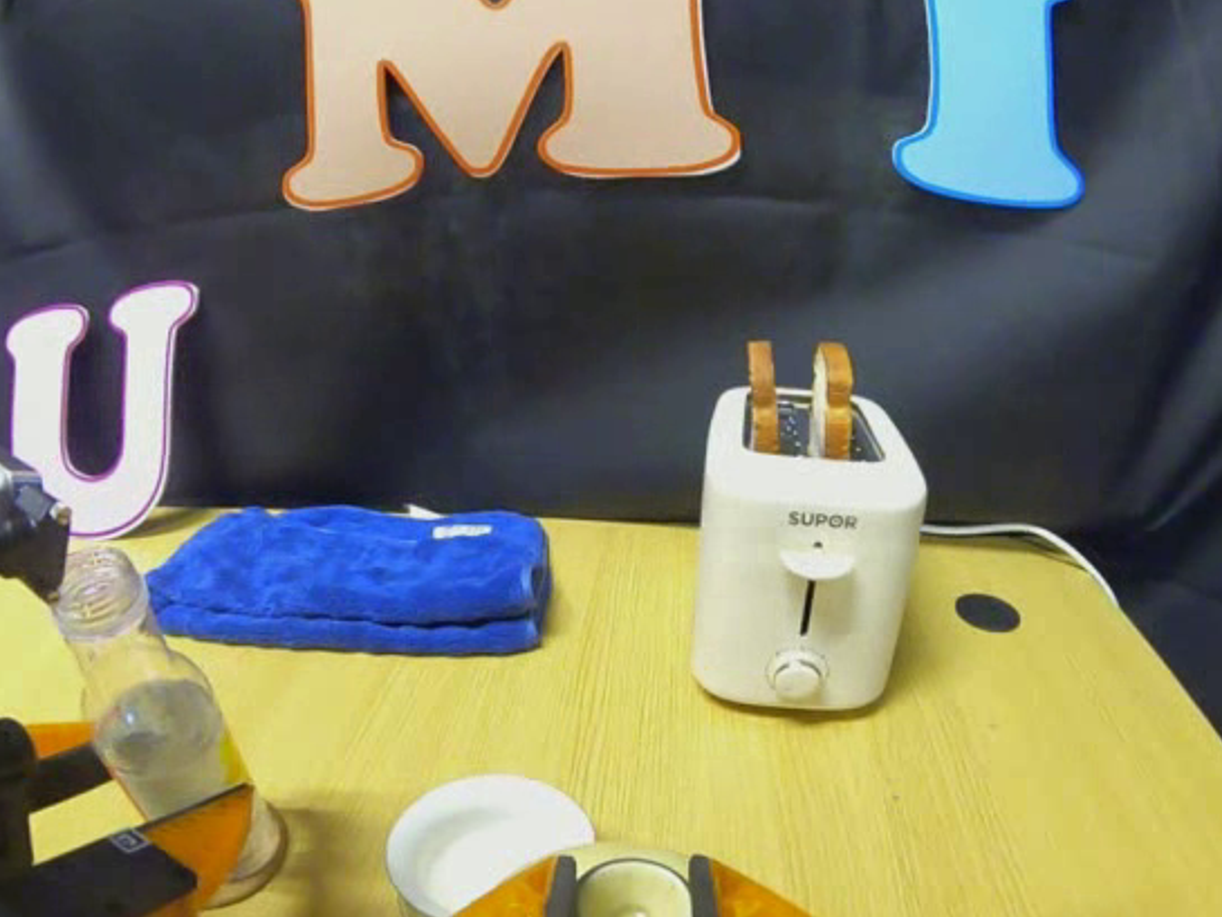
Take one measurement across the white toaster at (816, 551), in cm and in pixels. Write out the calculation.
Physical size ~ 12.1 cm
Opposite edges: (701, 544), (911, 558)
Size in the image = sqrt((911 - 701)**2 + (558 - 544)**2) = 210 px
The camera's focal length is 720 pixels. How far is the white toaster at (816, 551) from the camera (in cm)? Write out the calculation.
Distance from the camera = focal length * physical size / size in the image = 720 * 12.1 / 210 = 41.5 cm
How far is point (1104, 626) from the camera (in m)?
0.530
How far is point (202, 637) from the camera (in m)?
0.507
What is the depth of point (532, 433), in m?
0.675
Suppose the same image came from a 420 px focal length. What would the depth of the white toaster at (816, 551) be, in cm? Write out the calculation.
Distance from the camera = focal length * physical size / size in the image = 420 * 12.1 / 210 = 24.2 cm
